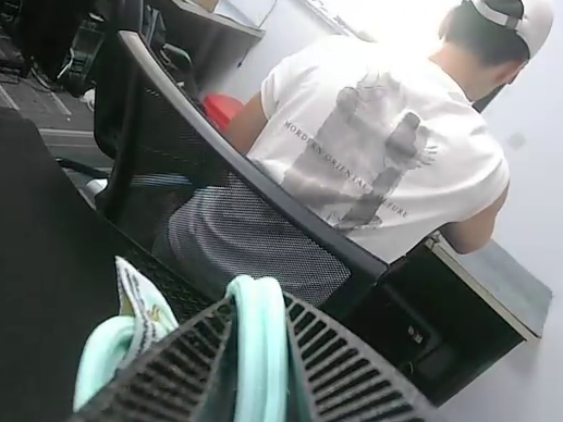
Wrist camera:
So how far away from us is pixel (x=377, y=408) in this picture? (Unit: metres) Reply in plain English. Pixel (x=377, y=408) is at a depth of 0.09 metres.
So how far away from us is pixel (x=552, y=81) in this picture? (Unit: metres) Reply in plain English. Pixel (x=552, y=81) is at a depth of 1.64 metres.
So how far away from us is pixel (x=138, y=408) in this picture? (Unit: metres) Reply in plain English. Pixel (x=138, y=408) is at a depth of 0.09 metres.
